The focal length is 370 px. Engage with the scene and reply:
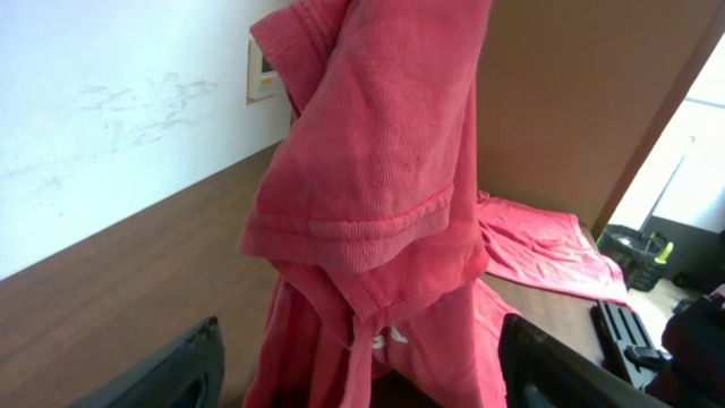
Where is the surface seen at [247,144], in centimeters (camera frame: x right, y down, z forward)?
(-26.6, -13.9, 84.7)

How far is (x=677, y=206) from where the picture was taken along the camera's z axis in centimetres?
181.9

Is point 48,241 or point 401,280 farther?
point 48,241

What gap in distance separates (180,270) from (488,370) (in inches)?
16.63

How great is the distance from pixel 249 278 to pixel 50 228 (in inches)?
10.26

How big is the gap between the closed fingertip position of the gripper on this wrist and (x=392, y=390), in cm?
34.2

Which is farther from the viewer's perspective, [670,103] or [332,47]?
[670,103]

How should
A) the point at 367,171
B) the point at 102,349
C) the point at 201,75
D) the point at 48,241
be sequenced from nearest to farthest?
the point at 367,171, the point at 102,349, the point at 48,241, the point at 201,75

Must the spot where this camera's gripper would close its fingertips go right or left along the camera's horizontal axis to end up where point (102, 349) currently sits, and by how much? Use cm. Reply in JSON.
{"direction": "left", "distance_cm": 27.2}

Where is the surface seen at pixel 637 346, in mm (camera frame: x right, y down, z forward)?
(368, 190, 488)

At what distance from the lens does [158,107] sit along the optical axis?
57.1 centimetres

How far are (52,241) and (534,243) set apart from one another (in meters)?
0.80

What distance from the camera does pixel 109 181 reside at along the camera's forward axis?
0.53m

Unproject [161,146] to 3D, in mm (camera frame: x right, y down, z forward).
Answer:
(-334, -96, 605)

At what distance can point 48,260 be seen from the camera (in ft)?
1.56

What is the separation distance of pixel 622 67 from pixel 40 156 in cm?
100.8

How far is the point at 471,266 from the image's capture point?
0.19 meters

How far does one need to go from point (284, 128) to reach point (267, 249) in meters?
0.92

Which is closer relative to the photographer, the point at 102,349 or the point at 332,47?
the point at 332,47

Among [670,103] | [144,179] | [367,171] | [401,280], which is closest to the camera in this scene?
[367,171]

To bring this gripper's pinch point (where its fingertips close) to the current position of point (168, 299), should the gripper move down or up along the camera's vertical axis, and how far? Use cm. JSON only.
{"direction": "down", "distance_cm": 8.4}

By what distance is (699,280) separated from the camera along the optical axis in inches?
75.64

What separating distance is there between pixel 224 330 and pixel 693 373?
1.635 feet

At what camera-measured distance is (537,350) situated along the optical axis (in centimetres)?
7.5

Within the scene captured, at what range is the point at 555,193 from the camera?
0.90 metres

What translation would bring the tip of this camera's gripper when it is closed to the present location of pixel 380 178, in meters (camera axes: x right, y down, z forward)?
(0.006, -0.042, 0.017)

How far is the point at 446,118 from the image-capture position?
12.1 cm
